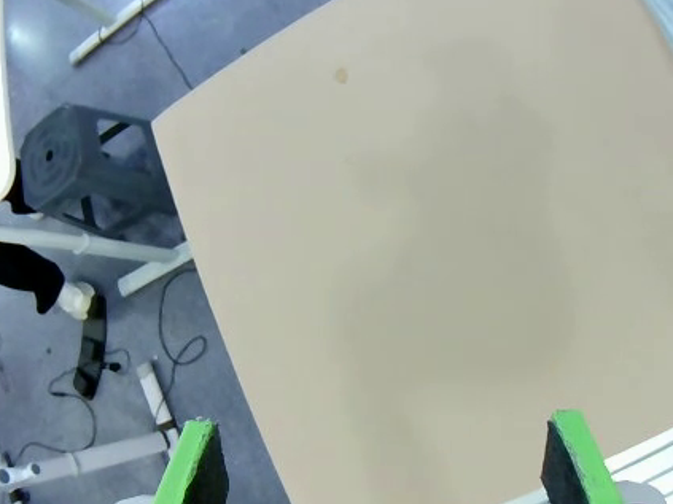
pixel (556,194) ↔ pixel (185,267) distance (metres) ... 1.42
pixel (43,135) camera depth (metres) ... 1.53
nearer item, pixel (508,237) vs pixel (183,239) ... pixel (508,237)
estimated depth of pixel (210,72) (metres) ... 1.83
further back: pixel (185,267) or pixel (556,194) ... pixel (185,267)
